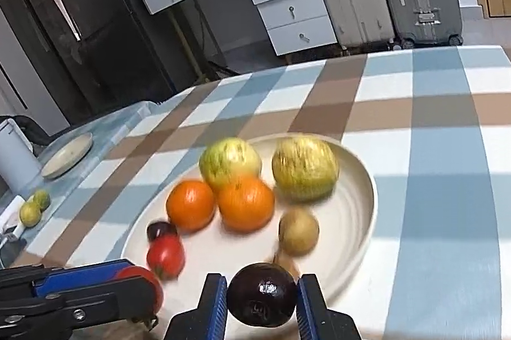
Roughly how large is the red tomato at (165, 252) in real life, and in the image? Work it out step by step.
True size ≈ 3.3 cm
Edges: (165, 234), (165, 279)
Apparent size = 279 − 234 = 45 px
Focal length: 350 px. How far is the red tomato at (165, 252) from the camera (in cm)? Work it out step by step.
Distance from the camera = focal length × true size ÷ apparent size = 350 × 3.3 ÷ 45 = 25.7 cm
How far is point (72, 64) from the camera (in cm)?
223.8
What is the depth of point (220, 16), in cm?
206.0
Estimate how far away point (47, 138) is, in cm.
163.0
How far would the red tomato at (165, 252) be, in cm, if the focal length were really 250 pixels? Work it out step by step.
Distance from the camera = focal length × true size ÷ apparent size = 250 × 3.3 ÷ 45 = 18.3 cm
